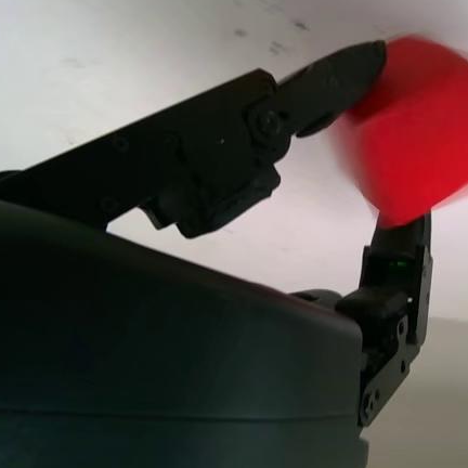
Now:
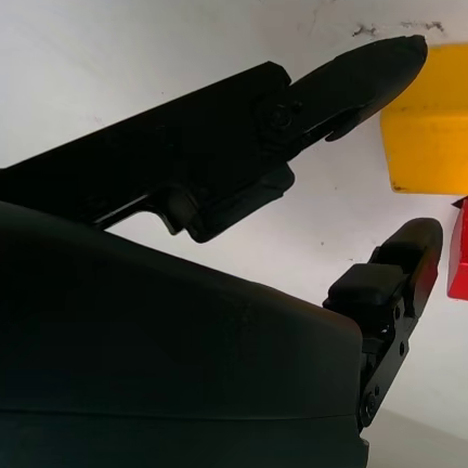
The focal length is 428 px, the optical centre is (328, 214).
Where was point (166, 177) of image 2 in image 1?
on the gripper
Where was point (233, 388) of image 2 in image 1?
on the gripper
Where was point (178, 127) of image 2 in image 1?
on the gripper
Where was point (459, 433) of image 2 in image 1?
out of view
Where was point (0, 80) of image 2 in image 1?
out of view
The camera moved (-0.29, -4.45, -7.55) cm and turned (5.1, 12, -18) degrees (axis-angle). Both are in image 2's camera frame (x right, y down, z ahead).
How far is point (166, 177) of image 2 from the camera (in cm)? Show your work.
Match in image 1: it moves with the camera, so can't triangulate
Depth: about 7.6 cm
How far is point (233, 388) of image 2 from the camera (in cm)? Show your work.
Match in image 1: it moves with the camera, so can't triangulate
Depth: about 6.7 cm
